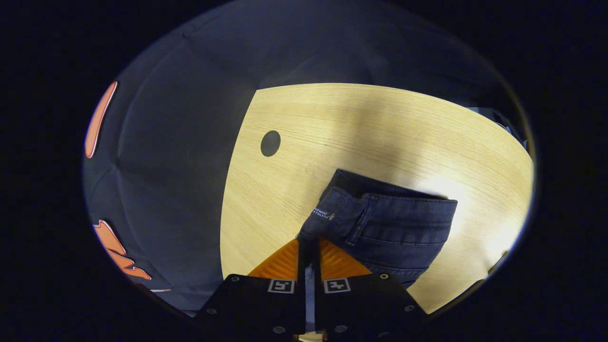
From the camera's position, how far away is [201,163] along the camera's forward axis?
0.297 m

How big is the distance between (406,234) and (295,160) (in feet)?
0.684

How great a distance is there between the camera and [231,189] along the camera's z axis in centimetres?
36.4

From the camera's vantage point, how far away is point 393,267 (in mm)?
129

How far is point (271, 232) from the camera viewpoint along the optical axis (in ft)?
0.878

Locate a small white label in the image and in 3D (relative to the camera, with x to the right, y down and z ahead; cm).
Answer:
(323, 214), at (1.8, 4.3, 14.1)

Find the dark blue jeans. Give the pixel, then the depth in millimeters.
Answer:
[398, 228], 143 millimeters

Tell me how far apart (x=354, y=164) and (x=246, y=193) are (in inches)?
9.51

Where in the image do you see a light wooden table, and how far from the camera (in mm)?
[380, 132], 178 mm

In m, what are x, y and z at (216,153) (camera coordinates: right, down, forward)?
(-0.213, -0.059, 0.321)

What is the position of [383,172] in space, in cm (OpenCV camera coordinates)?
(9.8, -0.4, 17.3)

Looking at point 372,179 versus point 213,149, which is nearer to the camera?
point 372,179

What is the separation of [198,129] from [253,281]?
0.327m

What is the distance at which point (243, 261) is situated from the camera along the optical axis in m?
0.326

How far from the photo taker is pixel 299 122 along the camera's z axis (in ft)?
0.847

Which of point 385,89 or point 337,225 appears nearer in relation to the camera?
point 337,225

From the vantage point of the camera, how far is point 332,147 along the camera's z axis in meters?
0.217

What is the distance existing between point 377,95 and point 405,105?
48 mm

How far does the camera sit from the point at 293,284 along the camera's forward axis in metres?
0.064
